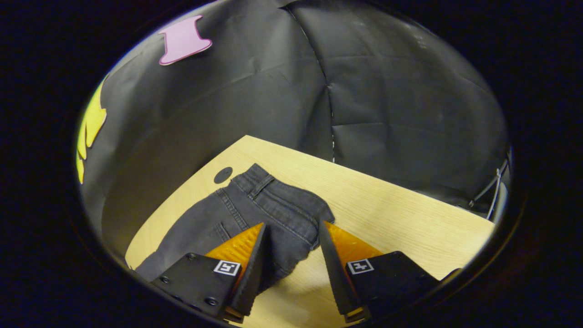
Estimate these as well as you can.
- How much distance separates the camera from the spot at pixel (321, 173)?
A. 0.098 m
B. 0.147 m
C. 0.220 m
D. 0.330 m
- C.
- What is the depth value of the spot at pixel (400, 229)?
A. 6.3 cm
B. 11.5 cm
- B.
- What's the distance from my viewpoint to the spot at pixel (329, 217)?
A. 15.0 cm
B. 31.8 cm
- A.
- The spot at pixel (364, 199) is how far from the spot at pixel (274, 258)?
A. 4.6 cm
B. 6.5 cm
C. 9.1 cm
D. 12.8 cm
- D.
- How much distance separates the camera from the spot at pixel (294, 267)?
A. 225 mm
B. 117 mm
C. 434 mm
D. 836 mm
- B.
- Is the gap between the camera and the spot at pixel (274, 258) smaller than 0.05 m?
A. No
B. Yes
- A.
